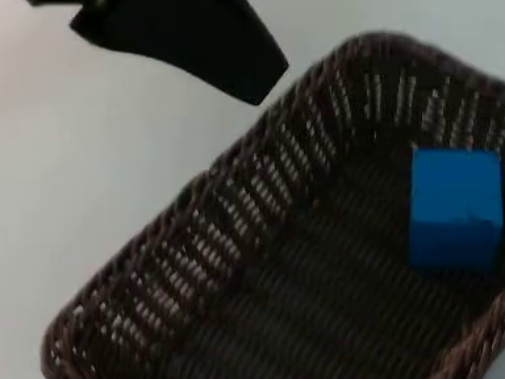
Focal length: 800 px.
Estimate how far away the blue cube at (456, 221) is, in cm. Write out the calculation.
Actual size ≈ 6.8 cm
Edge pixels: (455, 267), (458, 150)
Size in pixels = √((458 − 455)² + (267 − 150)²) = 117 px
Depth = focal length × actual size ÷ size in pixels = 800 × 6.8 ÷ 117 = 46.5 cm
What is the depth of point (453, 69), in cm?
49.4
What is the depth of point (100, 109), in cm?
56.4
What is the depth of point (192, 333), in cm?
46.5
